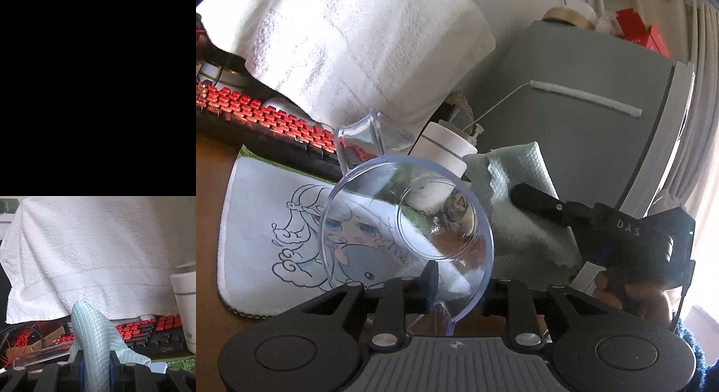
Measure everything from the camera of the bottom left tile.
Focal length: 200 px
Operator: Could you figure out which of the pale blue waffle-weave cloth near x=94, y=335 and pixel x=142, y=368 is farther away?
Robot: Probably the pale blue waffle-weave cloth near x=94, y=335.
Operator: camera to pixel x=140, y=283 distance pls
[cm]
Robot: Roughly 47.6 centimeters from the viewpoint.
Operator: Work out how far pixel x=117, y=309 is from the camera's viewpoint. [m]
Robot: Estimated at 0.485 meters.
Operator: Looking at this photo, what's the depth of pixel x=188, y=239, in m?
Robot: The depth is 0.406 meters.
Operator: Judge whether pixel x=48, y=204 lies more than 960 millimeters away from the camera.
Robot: No
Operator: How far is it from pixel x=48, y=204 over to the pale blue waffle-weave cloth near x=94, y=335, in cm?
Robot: Just about 48.3 centimeters.
